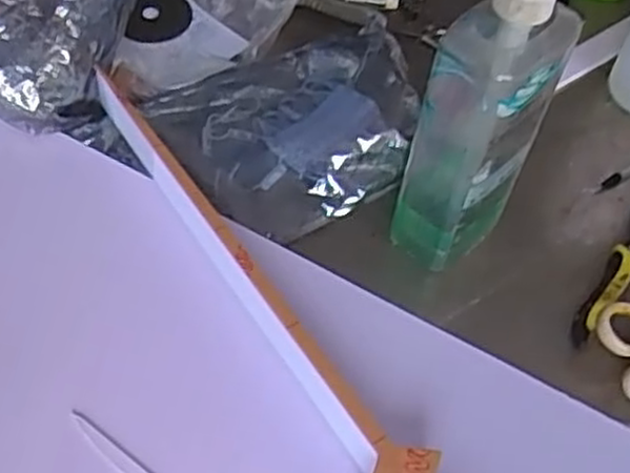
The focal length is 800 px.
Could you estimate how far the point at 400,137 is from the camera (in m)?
0.677

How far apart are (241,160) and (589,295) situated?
0.309 m

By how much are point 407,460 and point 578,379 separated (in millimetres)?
194

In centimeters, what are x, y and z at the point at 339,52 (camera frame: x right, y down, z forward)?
(2.2, -17.3, 76.1)

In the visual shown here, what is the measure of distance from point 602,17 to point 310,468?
0.660 m

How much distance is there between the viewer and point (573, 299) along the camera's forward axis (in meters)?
0.641

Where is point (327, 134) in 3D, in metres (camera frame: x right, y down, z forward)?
(0.010, -0.090, 0.709)

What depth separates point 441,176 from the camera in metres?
0.606

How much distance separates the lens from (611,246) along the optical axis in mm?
680

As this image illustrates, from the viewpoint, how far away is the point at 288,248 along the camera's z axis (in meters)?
0.652

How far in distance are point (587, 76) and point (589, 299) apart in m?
0.280

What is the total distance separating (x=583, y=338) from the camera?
627 millimetres

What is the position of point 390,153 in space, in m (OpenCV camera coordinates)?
(0.063, -0.069, 0.682)

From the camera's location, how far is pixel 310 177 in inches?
26.82

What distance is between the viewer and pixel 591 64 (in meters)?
0.822

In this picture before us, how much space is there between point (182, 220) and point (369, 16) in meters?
0.316

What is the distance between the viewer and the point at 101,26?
0.728m
